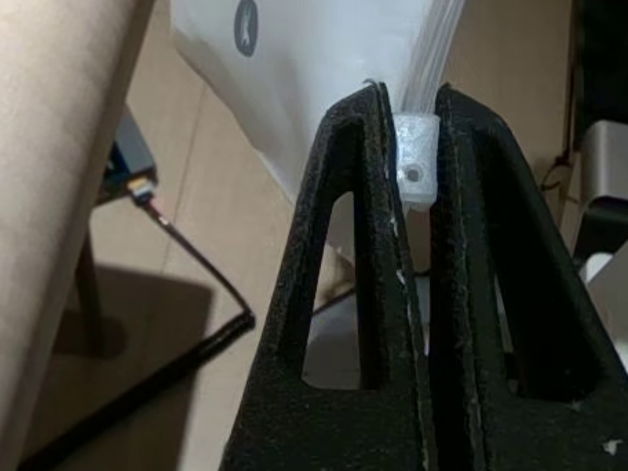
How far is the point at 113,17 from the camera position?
1.023ft

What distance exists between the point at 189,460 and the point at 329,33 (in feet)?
2.954

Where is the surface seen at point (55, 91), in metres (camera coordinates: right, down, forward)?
(-0.082, -0.047, 0.285)

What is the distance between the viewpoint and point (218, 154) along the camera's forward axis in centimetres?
114.4

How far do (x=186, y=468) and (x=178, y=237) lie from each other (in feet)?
0.874

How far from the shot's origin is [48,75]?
0.931 feet

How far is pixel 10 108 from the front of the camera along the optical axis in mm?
273

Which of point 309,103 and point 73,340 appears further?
point 73,340

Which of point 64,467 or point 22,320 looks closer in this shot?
point 22,320

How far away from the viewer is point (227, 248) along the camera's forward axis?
1.098 m

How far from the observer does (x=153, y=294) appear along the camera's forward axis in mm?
1057

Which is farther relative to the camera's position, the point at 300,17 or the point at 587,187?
the point at 587,187

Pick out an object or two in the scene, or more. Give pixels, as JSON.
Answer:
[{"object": "small white zip slider", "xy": [417, 161]}]

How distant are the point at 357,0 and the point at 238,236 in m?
0.970

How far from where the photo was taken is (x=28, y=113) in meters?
0.276

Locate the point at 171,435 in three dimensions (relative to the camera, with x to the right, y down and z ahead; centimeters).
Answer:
(-15.2, 21.3, 100.0)

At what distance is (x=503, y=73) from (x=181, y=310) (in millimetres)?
592

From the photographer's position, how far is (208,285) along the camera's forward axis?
1.074 meters
